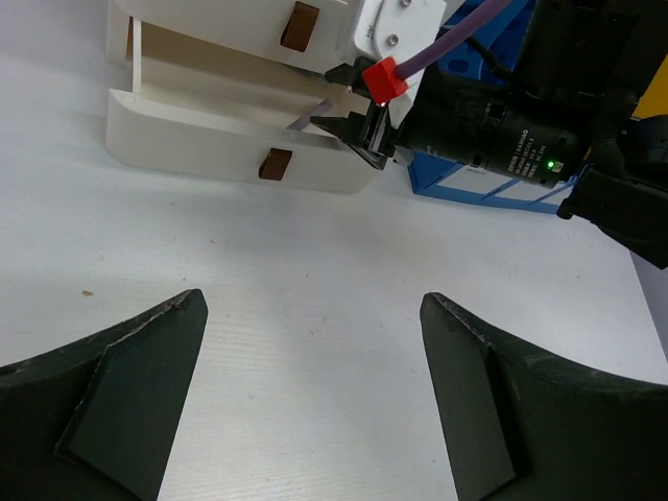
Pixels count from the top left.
estimated 3D distance, the open drawer @ 210,146 to the point at 128,259: 11.2 cm
line length the point at 648,215 to the point at 17,376: 27.3 cm
deeper object, the point at 128,259 vs the point at 17,376: The point at 128,259
depth reading for the open drawer @ 210,146: 33.6 cm
camera-to-point at 163,140 distance: 32.1 cm
the point at 68,457 range from camera: 7.4 cm
farther object (the point at 510,251 | the point at 439,267): The point at 510,251
the point at 648,215 z distance from camera: 21.7 cm
